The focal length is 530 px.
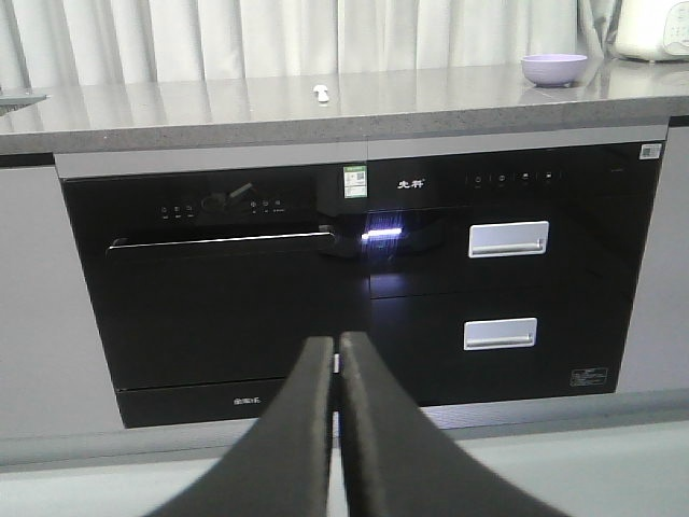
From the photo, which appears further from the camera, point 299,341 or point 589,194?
point 299,341

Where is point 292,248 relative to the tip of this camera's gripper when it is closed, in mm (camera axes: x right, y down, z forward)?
(-81, -6, 946)

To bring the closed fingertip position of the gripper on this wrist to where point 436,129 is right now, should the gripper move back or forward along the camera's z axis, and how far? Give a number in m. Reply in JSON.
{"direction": "forward", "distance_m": 0.878}

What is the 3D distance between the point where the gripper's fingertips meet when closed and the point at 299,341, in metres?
1.09

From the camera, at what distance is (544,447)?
1.30 meters

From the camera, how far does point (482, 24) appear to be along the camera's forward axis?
1.54 metres

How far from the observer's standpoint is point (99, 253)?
3.507 feet

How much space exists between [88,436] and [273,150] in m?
0.83

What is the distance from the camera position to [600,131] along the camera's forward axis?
1030 millimetres

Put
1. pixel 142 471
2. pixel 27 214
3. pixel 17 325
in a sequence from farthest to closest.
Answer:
1. pixel 142 471
2. pixel 17 325
3. pixel 27 214

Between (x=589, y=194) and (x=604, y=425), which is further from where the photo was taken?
(x=604, y=425)

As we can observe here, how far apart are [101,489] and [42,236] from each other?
615mm

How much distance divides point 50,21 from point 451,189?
1.24 m

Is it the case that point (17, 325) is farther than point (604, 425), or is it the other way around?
point (604, 425)

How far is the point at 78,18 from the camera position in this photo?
58.80 inches

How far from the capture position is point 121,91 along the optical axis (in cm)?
141.1

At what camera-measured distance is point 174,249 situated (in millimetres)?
1055

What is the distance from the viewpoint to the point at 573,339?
1233 millimetres

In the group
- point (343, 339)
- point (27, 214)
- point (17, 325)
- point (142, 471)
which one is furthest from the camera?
point (142, 471)

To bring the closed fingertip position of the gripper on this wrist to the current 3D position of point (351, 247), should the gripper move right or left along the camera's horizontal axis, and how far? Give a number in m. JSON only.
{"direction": "right", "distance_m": 0.038}

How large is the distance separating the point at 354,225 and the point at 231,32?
0.77 m

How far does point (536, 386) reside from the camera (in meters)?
1.29

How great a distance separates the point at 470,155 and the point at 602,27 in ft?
2.84

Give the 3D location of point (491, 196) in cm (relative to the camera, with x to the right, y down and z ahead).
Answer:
(31.8, -8.0, 107.7)

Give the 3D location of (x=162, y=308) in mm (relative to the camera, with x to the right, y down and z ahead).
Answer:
(-358, 152, 1127)

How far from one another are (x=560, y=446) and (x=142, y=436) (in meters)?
1.00

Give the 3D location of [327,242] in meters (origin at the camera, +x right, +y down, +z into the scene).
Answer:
(-0.010, 0.014, 1.061)
